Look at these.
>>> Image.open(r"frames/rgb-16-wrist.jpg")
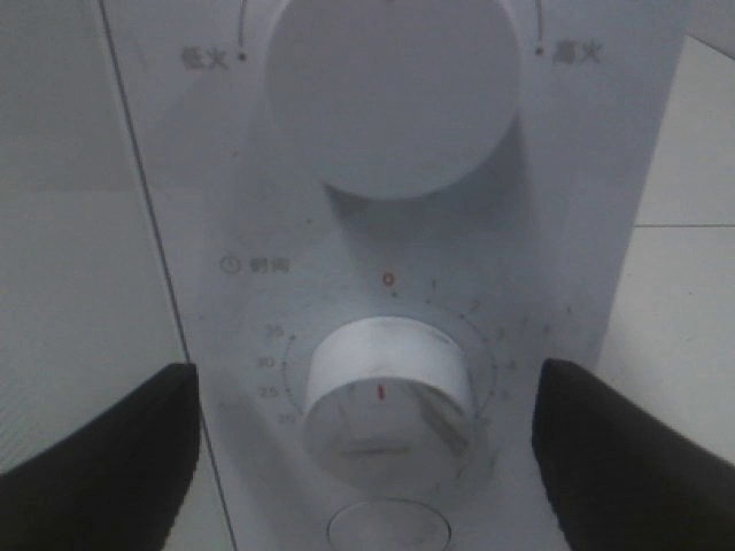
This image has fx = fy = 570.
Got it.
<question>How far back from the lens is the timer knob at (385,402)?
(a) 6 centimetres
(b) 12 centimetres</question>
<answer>b</answer>
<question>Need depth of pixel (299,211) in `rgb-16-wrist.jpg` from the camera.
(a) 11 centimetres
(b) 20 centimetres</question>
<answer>a</answer>
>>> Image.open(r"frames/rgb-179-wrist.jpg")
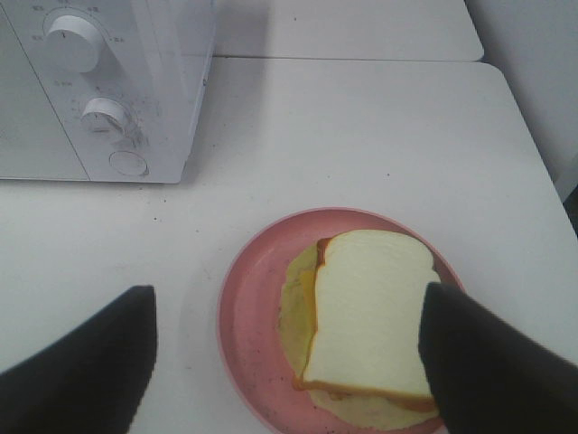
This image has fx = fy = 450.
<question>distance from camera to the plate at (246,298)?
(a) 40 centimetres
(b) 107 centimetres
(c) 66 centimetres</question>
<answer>a</answer>
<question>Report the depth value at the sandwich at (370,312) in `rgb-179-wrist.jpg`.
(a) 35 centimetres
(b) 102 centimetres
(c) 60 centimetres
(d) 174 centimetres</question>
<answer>a</answer>
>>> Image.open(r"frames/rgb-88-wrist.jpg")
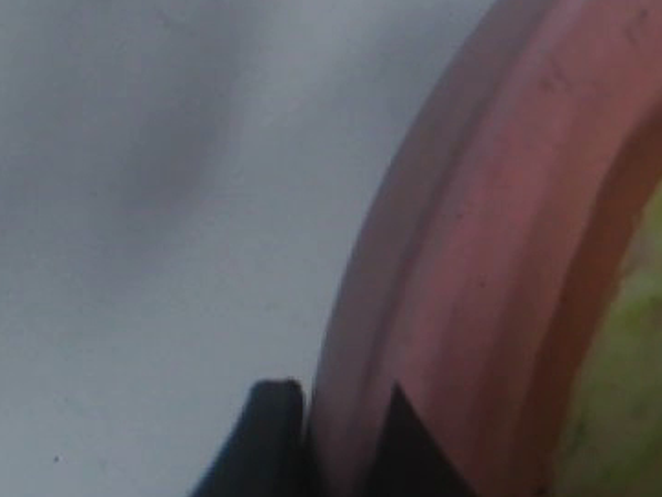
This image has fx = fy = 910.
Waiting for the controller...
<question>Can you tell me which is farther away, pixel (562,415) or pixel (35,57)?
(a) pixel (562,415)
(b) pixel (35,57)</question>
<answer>b</answer>
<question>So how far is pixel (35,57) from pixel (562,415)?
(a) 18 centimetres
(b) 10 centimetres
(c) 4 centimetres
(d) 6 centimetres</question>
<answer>a</answer>
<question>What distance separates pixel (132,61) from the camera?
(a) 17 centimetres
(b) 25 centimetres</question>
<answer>b</answer>
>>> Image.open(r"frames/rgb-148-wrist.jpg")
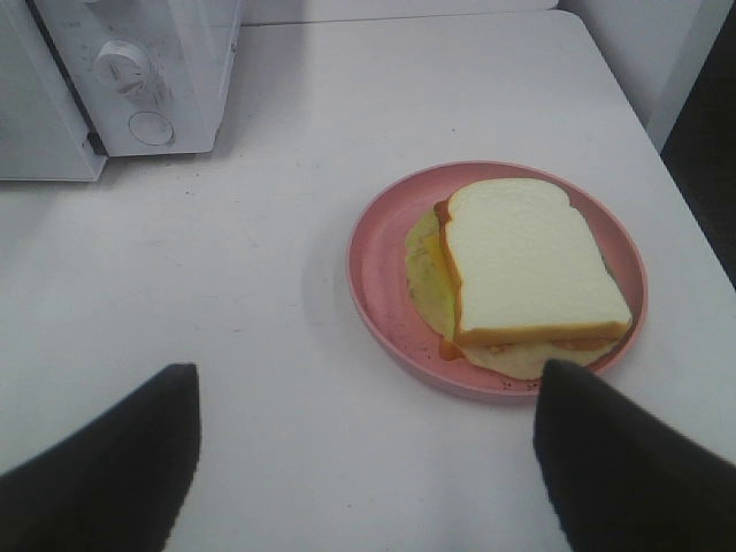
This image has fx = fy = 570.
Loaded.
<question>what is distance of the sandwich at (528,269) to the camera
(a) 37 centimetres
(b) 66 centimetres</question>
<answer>a</answer>
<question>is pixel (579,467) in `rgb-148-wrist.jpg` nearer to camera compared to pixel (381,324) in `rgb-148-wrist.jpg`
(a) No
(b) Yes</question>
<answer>b</answer>
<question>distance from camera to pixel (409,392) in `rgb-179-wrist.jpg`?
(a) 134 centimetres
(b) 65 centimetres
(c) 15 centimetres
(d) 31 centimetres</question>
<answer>d</answer>
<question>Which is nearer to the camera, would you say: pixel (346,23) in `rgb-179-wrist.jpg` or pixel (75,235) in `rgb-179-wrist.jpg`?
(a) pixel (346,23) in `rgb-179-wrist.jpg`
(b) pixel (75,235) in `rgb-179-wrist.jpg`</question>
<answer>b</answer>
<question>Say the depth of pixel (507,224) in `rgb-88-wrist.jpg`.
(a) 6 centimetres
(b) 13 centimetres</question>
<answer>b</answer>
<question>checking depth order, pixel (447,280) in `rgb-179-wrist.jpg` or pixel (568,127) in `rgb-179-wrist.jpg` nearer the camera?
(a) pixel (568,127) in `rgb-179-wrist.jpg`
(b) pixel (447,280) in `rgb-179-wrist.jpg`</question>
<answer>b</answer>
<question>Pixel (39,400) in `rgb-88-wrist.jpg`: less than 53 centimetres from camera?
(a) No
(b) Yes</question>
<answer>b</answer>
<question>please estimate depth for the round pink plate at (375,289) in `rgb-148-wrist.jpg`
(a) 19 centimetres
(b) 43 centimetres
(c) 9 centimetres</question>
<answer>b</answer>
